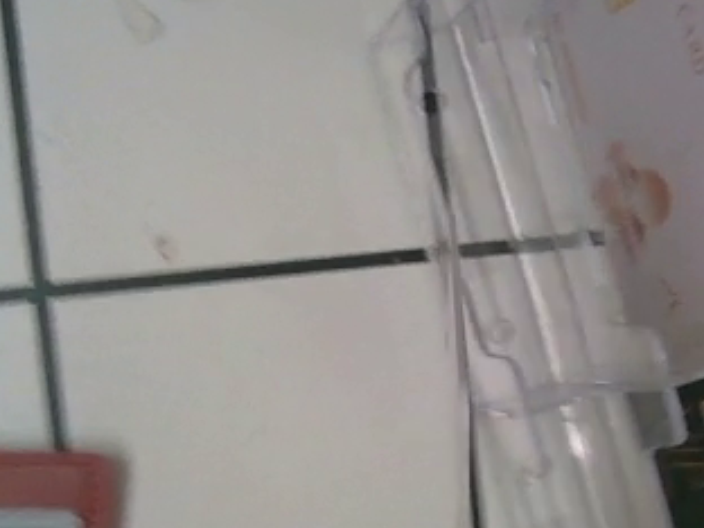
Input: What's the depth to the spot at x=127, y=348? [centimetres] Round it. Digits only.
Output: 22
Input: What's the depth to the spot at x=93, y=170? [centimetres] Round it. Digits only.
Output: 22
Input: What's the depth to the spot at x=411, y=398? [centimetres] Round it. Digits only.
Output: 23
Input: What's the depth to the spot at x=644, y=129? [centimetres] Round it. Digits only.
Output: 19
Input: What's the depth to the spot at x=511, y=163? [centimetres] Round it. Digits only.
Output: 23
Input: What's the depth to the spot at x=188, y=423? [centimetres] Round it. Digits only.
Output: 22
